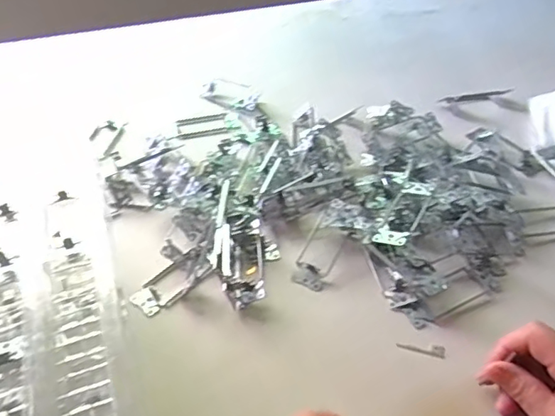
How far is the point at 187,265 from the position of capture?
564mm

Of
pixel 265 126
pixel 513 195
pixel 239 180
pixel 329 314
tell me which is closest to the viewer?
pixel 329 314

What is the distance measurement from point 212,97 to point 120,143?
6.28 inches

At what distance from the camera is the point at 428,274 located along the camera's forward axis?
1.760 ft

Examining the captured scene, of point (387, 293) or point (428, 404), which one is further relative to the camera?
point (387, 293)

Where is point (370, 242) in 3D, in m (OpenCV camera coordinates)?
(0.096, 0.035, 0.560)

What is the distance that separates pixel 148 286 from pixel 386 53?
64.8cm

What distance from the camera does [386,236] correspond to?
0.556 m

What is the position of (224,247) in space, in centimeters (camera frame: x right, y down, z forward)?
(-5.3, 3.9, 54.5)

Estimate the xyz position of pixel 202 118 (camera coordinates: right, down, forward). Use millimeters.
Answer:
(-104, -123, 756)

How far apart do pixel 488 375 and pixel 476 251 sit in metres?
0.159

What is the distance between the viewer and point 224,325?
1.727ft

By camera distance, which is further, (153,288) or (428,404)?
(153,288)

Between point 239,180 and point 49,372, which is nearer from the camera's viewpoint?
point 49,372

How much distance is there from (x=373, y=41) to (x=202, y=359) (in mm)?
687

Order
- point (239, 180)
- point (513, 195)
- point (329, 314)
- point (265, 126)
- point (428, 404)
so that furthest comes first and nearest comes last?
point (265, 126) > point (239, 180) > point (513, 195) > point (329, 314) > point (428, 404)

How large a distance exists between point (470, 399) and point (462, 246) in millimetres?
163

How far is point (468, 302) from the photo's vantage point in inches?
20.76

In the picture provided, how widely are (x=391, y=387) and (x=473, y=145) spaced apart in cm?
35.8

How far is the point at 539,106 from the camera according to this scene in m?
0.702

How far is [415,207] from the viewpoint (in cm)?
58.8

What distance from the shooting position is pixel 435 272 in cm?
53.5

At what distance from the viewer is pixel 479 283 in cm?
53.7
